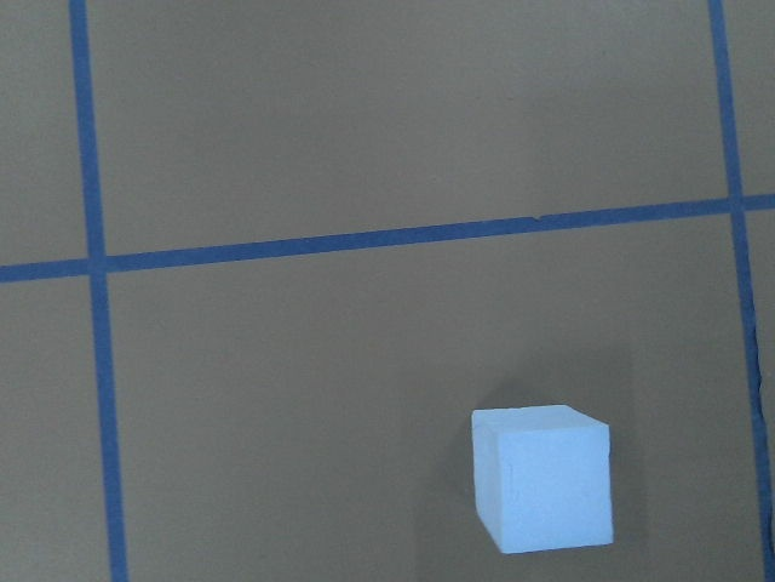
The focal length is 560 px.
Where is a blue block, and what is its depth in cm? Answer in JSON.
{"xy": [541, 469], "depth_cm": 29.5}
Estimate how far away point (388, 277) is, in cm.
35.6
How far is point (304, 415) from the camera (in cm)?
35.1
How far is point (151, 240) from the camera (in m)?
0.35
